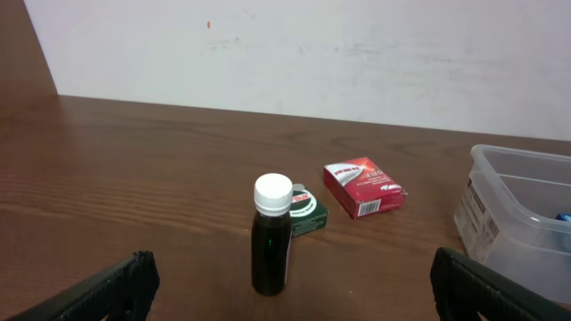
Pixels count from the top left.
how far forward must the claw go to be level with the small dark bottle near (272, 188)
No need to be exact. 11 centimetres.
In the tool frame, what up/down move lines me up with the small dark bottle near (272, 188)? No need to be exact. Down by 4 centimetres.
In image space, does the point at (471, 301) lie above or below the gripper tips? Below.
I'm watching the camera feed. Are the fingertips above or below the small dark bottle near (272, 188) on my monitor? Below.
